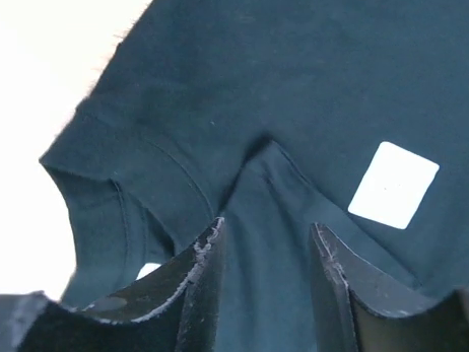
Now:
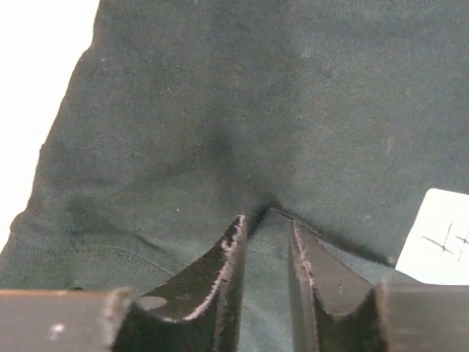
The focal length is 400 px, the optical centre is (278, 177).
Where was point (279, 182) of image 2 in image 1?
[291, 113]
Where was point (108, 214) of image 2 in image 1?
[161, 112]
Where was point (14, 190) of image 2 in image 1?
[82, 76]
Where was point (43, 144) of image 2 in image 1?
[124, 38]
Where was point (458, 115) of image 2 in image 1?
[411, 88]
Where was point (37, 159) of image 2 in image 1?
[111, 52]
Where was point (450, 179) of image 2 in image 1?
[399, 134]
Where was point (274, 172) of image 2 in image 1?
[289, 105]
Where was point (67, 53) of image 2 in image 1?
out of view
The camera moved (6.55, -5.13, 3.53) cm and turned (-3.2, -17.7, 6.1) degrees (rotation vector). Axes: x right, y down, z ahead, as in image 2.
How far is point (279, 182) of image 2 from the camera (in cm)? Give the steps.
Same point in image 1: (291, 113)
Lens distortion: small
Corrected for the turn = (291, 113) rotated by (3.2, 17.7, -6.1) degrees = (412, 77)
Parallax in x = 412 - 279 = 133 px
Pixels from centre = 412 - 278 = 134 px
Depth = (focal length · move right - pixels from centre · move ahead) / parallax = (400 · 6.55 - 134 · 3.53) / 133 = (2620 - 473.02) / 133 = 2146.98 / 133 = 16.1 cm
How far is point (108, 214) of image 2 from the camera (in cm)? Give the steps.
Same point in image 1: (161, 112)
Lens distortion: small
Corrected for the turn = (161, 112) rotated by (3.2, 17.7, -6.1) degrees = (280, 98)
Parallax in x = 280 - 108 = 172 px
Pixels from centre = 280 - 278 = 2 px
Depth = (focal length · move right - pixels from centre · move ahead) / parallax = (400 · 6.55 - 2 · 3.53) / 172 = (2620 - 7.06) / 172 = 2612.94 / 172 = 15.2 cm
